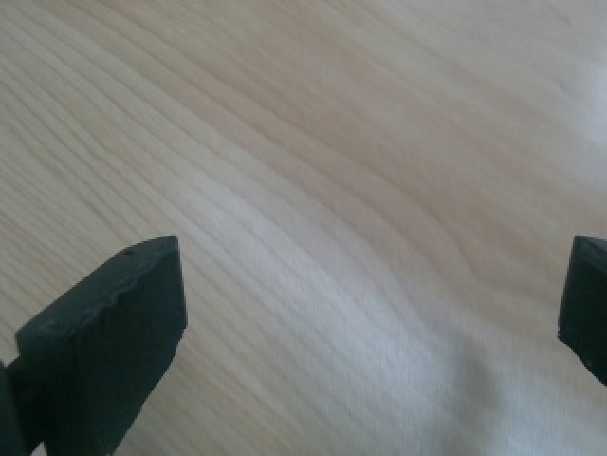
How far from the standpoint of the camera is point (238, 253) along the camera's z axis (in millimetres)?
141

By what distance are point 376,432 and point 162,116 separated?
0.142 meters

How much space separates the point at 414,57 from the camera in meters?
0.190

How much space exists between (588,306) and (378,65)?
0.145 metres

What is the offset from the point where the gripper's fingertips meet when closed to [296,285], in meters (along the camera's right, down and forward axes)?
(-0.019, 0.012, 0.023)

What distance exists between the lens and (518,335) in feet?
0.403

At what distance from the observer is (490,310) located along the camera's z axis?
0.127 meters

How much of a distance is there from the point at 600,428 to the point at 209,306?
0.391ft

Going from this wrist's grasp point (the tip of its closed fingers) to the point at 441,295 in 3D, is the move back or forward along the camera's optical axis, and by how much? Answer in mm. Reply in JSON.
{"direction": "forward", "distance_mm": 19}

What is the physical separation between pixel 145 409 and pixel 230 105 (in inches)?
4.66

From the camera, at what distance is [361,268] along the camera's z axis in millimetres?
136

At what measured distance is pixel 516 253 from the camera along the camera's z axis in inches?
5.39

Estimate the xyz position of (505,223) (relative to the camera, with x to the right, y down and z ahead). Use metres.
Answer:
(0.073, -0.002, 0.143)

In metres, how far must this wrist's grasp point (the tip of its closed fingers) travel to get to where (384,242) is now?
0.031

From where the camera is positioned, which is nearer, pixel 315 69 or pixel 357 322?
pixel 357 322

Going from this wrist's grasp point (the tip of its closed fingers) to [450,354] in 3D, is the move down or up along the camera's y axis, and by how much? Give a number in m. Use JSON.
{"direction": "down", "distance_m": 0.032}

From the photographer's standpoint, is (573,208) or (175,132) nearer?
(573,208)

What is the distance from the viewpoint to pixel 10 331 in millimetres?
130

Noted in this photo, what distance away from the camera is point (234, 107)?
0.176 m

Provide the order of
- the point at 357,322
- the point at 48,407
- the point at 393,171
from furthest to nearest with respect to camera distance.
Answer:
the point at 393,171
the point at 357,322
the point at 48,407

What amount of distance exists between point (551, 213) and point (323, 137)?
91 mm

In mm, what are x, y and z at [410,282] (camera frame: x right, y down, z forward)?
(35, 18, 133)

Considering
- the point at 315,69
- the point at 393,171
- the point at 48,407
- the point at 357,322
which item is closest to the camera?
the point at 48,407

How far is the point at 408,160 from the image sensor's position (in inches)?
6.26

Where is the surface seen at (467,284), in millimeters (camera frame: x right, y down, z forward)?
(54, 18, 132)

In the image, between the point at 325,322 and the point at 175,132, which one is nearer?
the point at 325,322

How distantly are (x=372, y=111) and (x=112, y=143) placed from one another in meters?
0.105
